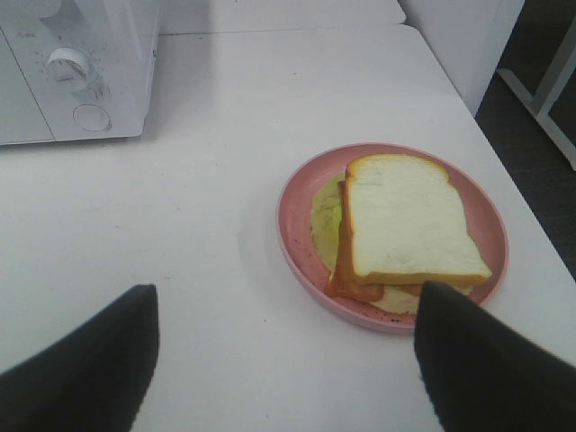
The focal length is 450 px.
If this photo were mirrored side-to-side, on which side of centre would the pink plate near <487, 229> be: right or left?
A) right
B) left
B) left
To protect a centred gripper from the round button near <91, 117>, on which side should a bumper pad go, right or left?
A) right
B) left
B) left
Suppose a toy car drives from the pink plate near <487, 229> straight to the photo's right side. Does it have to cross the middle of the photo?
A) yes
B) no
B) no
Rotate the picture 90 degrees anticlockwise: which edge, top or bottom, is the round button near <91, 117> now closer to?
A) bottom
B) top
A) bottom
